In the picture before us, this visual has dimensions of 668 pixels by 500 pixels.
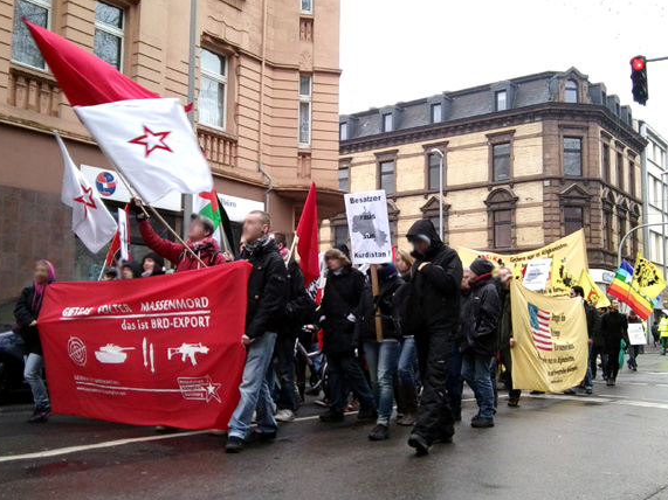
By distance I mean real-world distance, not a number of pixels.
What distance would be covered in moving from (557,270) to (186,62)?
9.67 m

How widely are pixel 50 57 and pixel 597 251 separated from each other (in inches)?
1606

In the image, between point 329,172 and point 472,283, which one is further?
point 329,172

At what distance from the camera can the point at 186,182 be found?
6.88 meters

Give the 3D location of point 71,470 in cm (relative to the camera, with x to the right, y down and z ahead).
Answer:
(-188, 158, 531)

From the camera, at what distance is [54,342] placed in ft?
24.9

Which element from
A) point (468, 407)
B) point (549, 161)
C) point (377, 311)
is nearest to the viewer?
point (377, 311)

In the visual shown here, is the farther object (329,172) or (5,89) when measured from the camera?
(329,172)

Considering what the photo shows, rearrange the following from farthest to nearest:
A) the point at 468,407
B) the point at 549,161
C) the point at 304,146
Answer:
the point at 549,161
the point at 304,146
the point at 468,407

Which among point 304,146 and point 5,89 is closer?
point 5,89

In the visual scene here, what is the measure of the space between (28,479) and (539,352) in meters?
8.19

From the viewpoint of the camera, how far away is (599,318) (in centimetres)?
1417

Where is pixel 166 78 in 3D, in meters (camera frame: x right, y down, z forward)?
(-3.77, -3.86, 16.82)

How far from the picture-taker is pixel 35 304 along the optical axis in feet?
26.1

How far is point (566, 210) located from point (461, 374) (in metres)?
37.7

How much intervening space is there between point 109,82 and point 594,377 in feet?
44.8

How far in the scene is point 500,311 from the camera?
8364mm

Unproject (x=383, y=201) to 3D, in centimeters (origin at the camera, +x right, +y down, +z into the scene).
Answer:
(56, -55, 853)

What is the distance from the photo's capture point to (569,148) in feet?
146

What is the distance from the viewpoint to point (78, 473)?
5.19m

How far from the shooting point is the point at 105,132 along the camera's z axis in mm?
6757

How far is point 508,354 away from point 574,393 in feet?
9.43

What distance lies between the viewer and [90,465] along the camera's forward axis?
5.47 meters
